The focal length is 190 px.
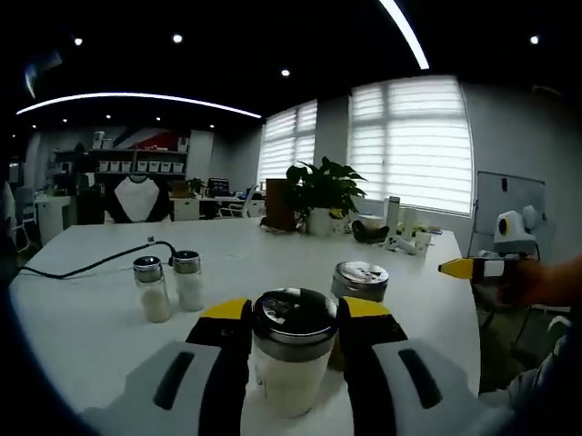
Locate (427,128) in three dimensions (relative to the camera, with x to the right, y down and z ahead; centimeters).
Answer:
(155.5, -103.7, 171.1)

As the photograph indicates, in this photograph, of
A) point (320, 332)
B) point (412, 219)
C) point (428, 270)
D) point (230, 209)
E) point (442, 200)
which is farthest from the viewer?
point (230, 209)

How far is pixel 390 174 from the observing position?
2.134 m

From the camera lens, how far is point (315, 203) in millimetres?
873

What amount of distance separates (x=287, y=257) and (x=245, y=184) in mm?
4386

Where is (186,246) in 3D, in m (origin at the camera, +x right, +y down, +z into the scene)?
(-0.348, 0.098, 0.527)

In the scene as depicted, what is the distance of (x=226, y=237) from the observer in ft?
2.278

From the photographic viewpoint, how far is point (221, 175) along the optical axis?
5.127 meters

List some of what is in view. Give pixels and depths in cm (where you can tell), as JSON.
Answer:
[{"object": "potted plant", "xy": [322, 193], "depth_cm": 85.8}, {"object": "seasoning bottle", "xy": [292, 361], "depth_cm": 8.5}, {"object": "black cable", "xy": [86, 268]}, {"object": "white table", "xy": [82, 318]}]

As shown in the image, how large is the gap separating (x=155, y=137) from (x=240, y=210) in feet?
11.744

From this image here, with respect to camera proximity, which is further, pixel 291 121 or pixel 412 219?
pixel 291 121

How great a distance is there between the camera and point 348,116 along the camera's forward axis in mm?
2461

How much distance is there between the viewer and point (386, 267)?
504 mm

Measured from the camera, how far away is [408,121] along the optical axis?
187.7 cm

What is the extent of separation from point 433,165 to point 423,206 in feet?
1.623

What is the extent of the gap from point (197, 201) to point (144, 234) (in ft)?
7.031

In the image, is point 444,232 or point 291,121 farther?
point 291,121

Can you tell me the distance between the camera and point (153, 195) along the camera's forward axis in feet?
3.068
